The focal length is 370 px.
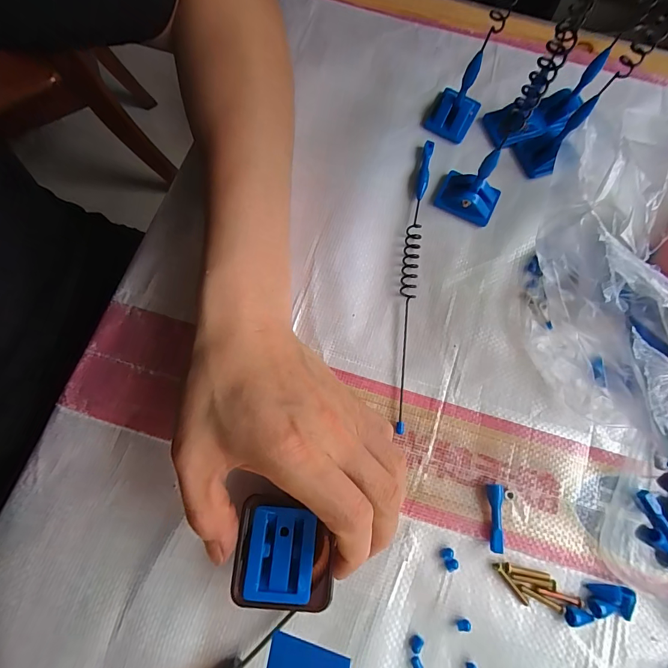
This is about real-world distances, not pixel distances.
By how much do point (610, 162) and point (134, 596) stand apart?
403mm

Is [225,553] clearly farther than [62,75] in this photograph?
No

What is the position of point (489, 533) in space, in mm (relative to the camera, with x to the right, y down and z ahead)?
(97, 122, 232)

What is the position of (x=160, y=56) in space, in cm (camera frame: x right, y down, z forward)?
(-53.8, -87.4, 114.9)

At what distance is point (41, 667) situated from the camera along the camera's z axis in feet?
0.74

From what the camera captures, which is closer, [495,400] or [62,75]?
[495,400]

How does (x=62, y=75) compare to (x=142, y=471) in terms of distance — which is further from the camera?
(x=62, y=75)

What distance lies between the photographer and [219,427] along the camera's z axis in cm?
18.1

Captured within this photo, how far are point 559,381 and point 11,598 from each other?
1.153 feet

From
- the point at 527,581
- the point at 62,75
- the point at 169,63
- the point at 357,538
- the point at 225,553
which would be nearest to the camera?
the point at 357,538

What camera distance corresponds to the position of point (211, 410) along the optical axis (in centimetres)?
18.5

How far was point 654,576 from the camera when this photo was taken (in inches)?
8.85

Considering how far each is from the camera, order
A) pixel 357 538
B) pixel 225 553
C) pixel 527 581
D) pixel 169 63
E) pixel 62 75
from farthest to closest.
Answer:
pixel 169 63, pixel 62 75, pixel 527 581, pixel 225 553, pixel 357 538

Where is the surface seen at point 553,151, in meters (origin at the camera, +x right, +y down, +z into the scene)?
(0.177, -0.147, 0.277)

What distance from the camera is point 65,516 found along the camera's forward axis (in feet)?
0.79

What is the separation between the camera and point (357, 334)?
10.34 inches

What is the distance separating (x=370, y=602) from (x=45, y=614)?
0.18 metres

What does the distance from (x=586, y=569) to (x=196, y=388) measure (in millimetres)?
253

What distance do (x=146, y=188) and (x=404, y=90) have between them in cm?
118.0

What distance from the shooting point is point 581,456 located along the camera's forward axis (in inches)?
9.50

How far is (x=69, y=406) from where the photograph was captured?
25.6 centimetres

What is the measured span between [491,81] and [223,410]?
1.178ft

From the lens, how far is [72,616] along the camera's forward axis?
0.23 meters
